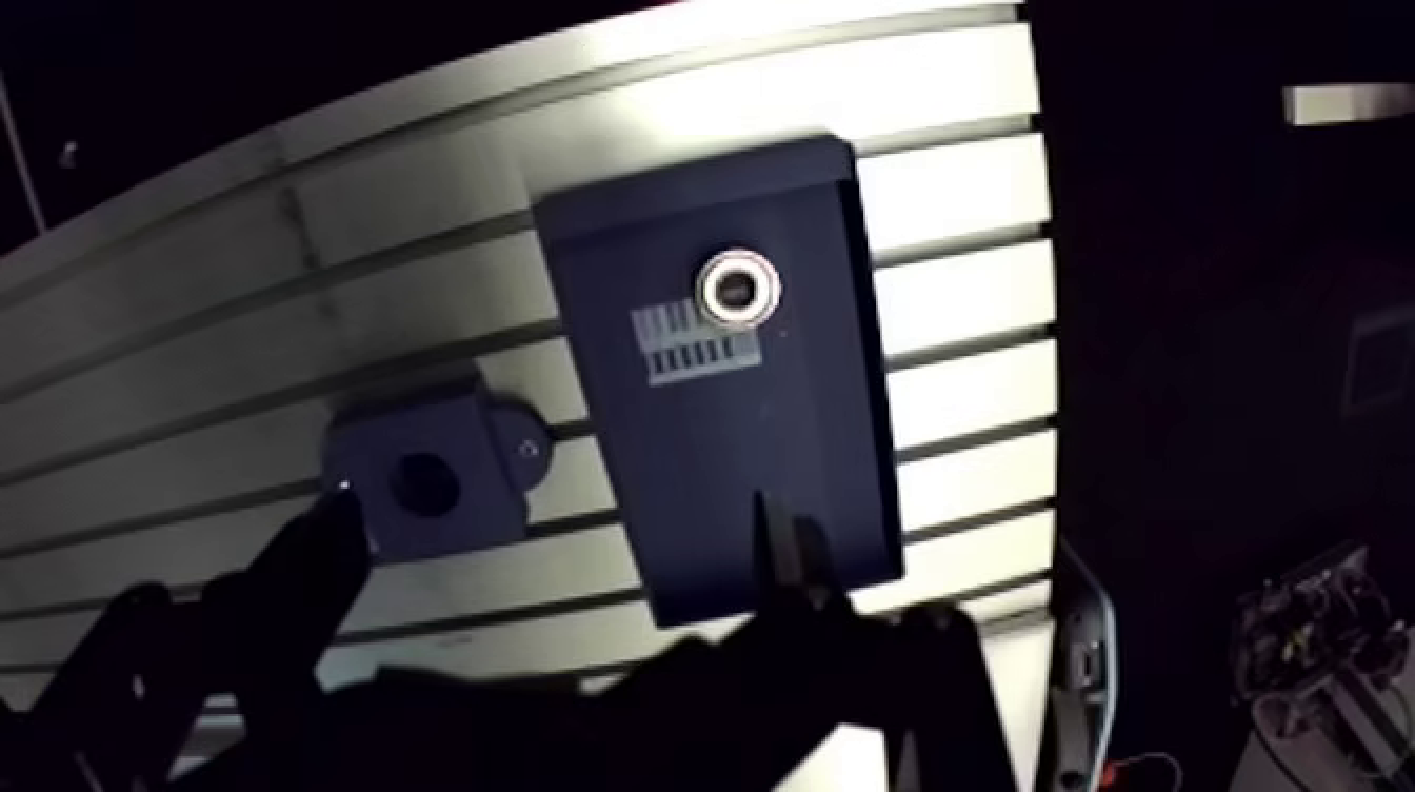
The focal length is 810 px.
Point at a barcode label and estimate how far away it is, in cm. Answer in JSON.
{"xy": [689, 350], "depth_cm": 35.0}
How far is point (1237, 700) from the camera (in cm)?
173.2
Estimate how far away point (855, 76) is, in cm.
30.6
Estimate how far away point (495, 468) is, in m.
0.35
